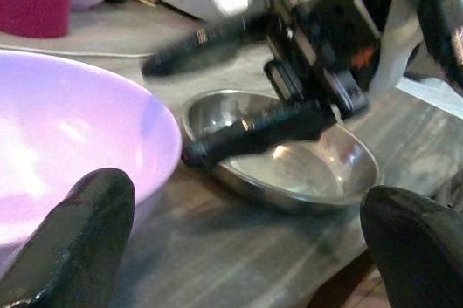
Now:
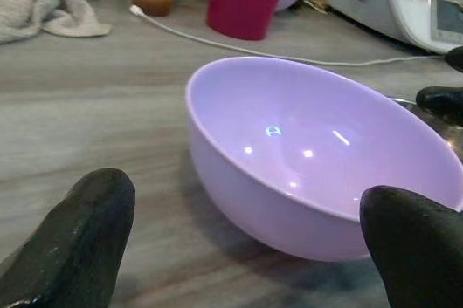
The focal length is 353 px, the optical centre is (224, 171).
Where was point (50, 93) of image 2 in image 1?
out of view
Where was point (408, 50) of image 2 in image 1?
hidden
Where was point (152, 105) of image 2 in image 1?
out of view
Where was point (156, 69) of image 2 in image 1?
out of view
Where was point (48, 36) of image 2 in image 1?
out of view
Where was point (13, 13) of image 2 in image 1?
out of view
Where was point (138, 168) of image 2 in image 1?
out of view
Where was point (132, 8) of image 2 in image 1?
out of view
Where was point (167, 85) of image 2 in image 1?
out of view
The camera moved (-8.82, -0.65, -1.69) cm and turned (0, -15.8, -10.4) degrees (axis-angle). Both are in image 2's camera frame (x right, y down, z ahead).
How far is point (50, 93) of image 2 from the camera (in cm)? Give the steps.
Same point in image 1: out of view, so can't triangulate
Depth ≈ 24.9 cm
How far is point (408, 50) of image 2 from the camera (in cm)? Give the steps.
Same point in image 1: hidden, so can't triangulate
Depth ≈ 58.5 cm
